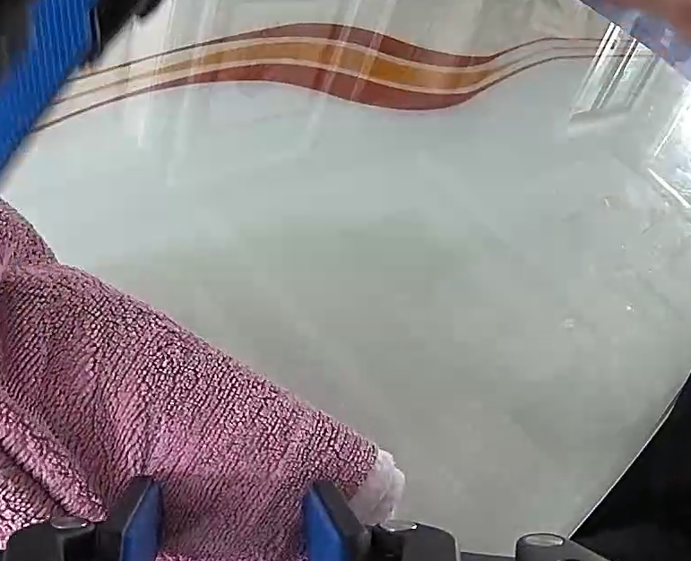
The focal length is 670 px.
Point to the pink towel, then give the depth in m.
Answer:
[82, 401], 0.153 m

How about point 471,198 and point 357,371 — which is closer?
point 357,371

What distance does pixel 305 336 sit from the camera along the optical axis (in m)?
0.240

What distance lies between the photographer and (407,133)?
380 mm

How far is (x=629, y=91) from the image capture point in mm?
643

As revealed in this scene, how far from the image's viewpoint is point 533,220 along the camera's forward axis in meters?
0.359

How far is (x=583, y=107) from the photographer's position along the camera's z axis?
53.8 centimetres

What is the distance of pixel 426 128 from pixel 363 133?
0.051m

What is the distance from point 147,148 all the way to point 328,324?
122 millimetres

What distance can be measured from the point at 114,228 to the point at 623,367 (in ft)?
0.760

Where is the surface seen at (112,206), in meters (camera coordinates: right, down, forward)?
(-0.092, -0.031, 0.258)

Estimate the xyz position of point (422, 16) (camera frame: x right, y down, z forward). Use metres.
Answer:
(0.075, -0.235, 0.572)

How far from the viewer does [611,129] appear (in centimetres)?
52.7

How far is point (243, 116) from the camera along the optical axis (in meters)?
0.339

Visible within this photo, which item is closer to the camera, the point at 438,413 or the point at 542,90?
the point at 438,413

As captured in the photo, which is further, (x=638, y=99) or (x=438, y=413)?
(x=638, y=99)

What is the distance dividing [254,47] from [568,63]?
364 mm

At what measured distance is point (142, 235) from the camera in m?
0.252
